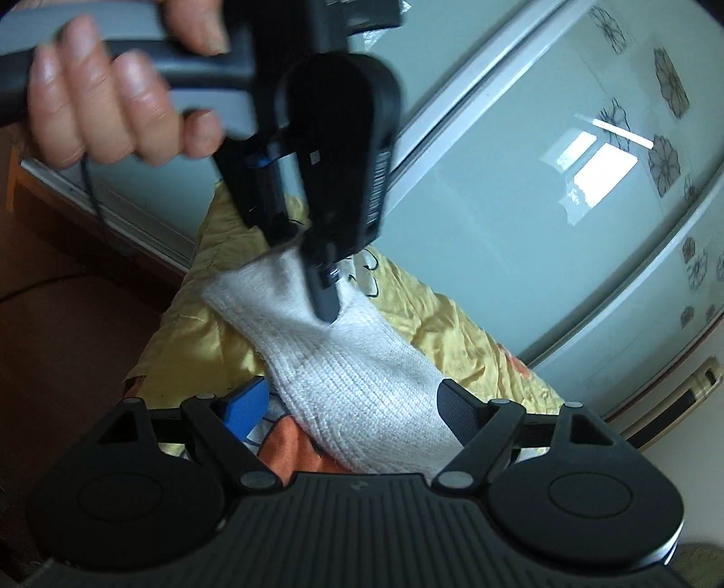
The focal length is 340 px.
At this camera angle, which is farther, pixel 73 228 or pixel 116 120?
pixel 73 228

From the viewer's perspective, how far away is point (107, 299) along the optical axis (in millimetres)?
678

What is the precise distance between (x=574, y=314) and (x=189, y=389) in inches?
40.69

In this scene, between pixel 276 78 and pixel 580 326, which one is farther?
pixel 580 326

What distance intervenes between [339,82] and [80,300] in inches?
33.76

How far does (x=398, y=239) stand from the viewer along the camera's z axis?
724 mm

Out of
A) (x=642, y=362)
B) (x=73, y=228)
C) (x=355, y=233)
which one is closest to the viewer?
(x=355, y=233)

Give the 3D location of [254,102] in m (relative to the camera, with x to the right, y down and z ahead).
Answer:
(-0.039, -0.075, 0.106)

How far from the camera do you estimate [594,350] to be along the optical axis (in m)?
0.93

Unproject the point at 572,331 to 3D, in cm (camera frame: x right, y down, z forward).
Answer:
(64.6, 8.8, 86.3)

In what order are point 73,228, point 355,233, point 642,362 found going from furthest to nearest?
point 642,362 → point 73,228 → point 355,233

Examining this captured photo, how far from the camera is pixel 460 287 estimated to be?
31.84 inches

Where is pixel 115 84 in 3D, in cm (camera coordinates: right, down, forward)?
(-7.0, -6.2, 6.2)

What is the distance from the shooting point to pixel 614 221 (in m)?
0.67

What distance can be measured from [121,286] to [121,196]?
238 millimetres

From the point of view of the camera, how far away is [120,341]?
0.65 metres

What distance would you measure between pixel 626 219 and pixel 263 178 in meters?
0.92

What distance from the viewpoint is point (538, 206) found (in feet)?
2.17

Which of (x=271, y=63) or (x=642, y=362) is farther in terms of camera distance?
(x=642, y=362)

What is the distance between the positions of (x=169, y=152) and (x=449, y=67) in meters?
0.59

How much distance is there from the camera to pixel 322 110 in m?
0.10

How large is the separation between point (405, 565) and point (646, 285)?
3.787 feet

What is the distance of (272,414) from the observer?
0.15 m
